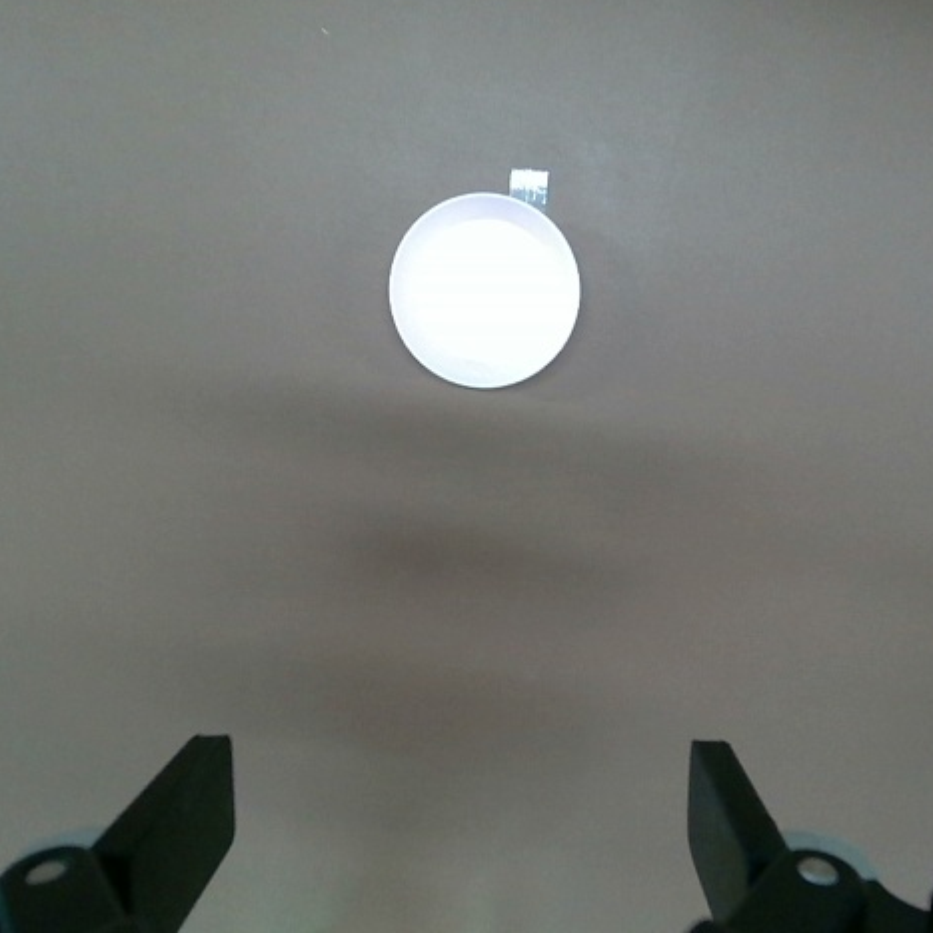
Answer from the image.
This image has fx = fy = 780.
[request] The small pale tag near (532, 182): offset from the fingertips, in the hand frame? Use centimetres.
[reply] right: 2.2, up: 21.5 and forward: 36.6
[request] Tell me the distance from the viewpoint to the white bowl near (484, 294). Use centimetres. Number only.
[reply] 52.0
